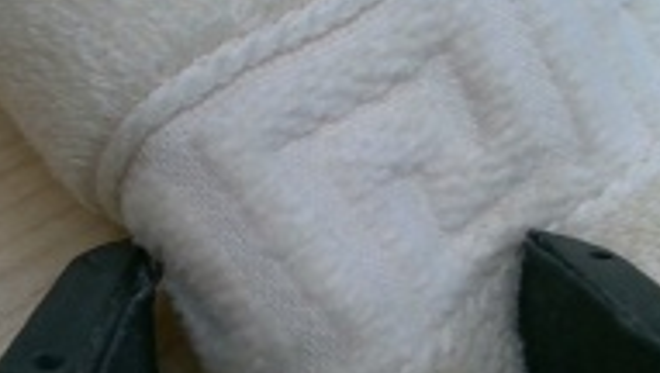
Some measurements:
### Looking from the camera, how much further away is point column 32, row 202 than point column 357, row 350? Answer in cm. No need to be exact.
Roughly 3 centimetres

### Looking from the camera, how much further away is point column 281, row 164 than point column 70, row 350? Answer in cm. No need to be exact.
Roughly 2 centimetres

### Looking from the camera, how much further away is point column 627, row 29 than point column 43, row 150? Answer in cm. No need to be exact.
Roughly 5 centimetres

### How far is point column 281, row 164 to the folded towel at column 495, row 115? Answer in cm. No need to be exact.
Roughly 4 centimetres

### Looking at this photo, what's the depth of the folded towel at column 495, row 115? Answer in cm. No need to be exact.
Roughly 11 centimetres

